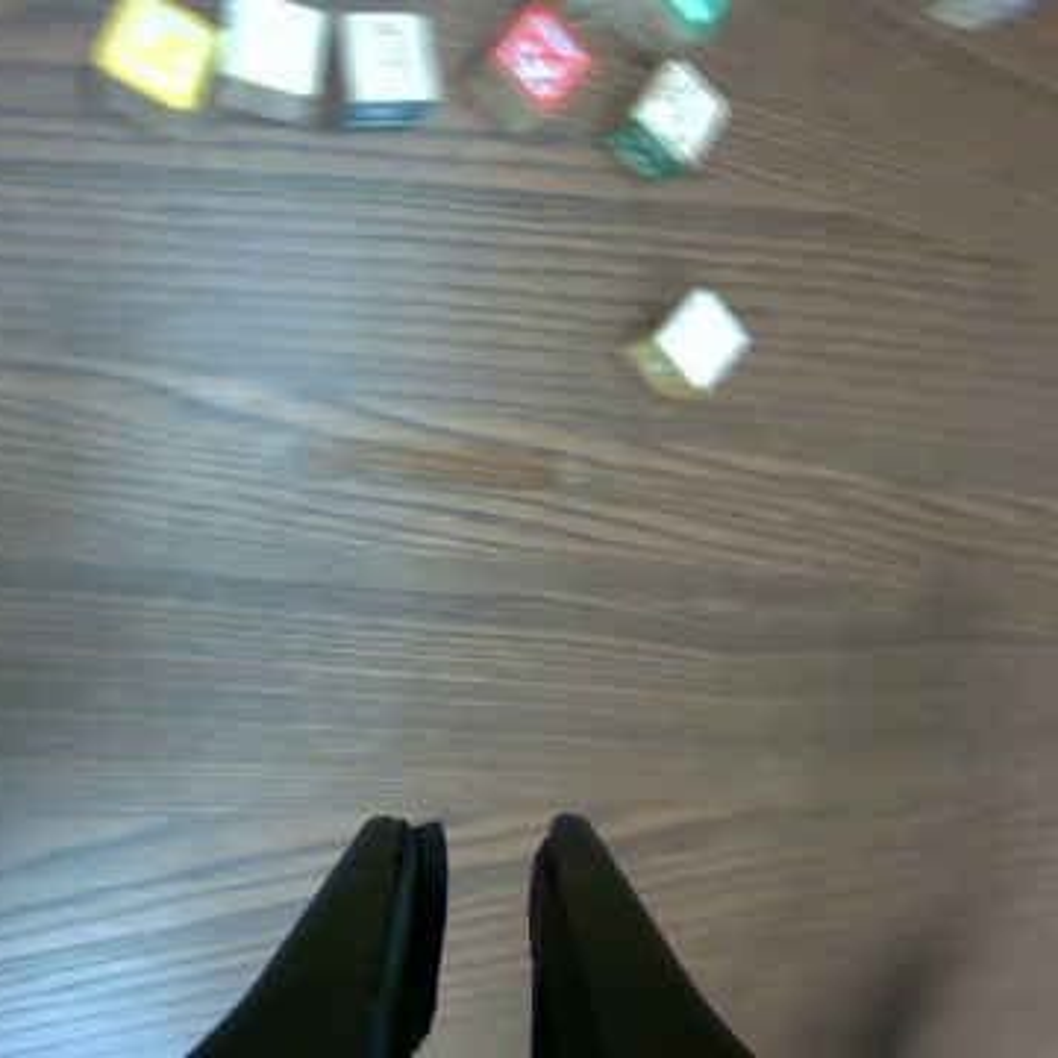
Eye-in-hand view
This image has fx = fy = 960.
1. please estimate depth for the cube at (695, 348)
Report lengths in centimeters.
About 38.7cm from the camera.
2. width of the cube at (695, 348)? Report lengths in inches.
That'd be about 1.7in.
